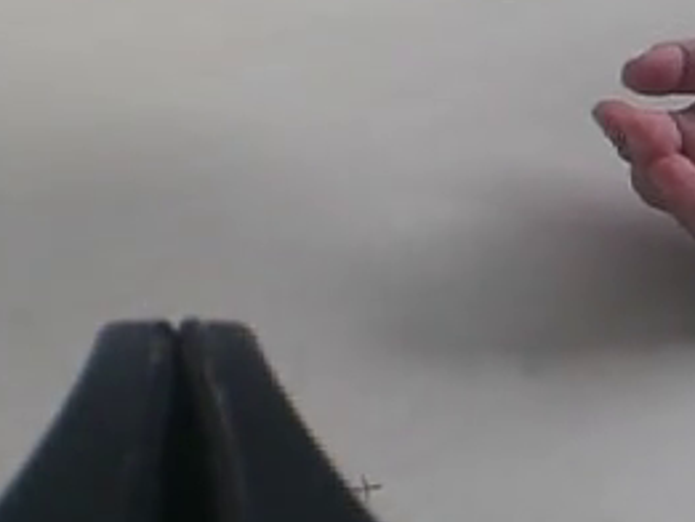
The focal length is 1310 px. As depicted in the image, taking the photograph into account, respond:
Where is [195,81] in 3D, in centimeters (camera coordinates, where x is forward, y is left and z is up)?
(59.9, 6.9, 8.2)

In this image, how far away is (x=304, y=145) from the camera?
576 mm

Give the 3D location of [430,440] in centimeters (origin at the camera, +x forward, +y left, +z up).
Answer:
(46.2, -2.7, -5.9)

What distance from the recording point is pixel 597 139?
62.2 centimetres

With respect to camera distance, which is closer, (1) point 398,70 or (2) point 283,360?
(2) point 283,360

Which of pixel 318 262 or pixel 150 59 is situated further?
pixel 150 59

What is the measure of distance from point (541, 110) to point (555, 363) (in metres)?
0.169

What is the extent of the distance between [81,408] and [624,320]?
1.467 ft

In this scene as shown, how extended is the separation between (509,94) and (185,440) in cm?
55.6

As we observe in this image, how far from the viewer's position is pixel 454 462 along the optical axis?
0.457 meters

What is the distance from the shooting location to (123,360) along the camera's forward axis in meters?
0.107

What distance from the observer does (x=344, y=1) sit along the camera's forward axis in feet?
2.242

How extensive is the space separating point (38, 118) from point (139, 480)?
0.487 metres

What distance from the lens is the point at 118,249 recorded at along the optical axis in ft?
1.647

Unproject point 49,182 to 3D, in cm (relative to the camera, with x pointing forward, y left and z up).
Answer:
(52.4, 12.1, 3.1)

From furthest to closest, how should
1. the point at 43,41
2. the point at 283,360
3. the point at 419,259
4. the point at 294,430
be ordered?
the point at 43,41
the point at 419,259
the point at 283,360
the point at 294,430

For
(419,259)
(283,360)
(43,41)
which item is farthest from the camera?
(43,41)

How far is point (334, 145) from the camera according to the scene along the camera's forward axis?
0.581m

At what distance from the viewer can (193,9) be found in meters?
0.649

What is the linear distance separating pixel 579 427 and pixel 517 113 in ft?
0.636

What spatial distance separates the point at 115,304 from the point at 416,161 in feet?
0.547

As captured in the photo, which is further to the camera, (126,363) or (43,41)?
(43,41)

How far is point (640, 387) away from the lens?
503mm
